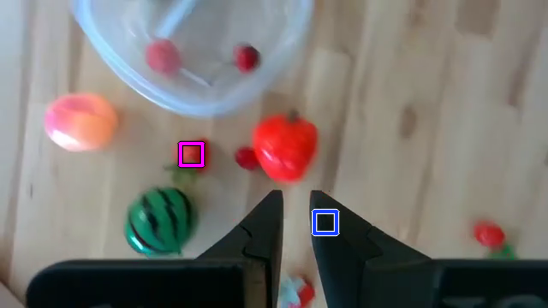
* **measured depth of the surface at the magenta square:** 24.7cm.
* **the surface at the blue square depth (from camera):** 8.4cm.
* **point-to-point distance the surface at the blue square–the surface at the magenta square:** 18.7cm.
